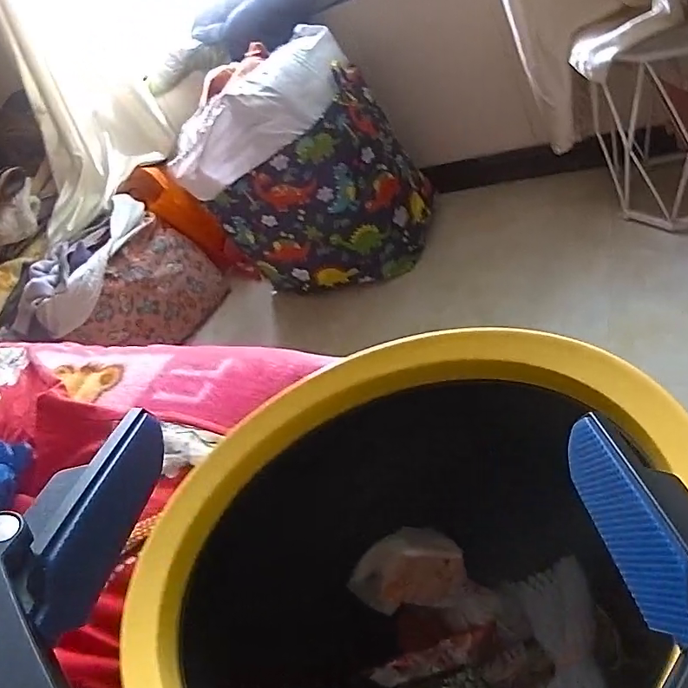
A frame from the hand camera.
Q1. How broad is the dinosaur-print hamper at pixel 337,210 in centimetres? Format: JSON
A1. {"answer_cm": 48.3}

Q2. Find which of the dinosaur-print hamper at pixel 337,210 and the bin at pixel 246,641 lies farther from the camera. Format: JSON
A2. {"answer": "dinosaur-print hamper"}

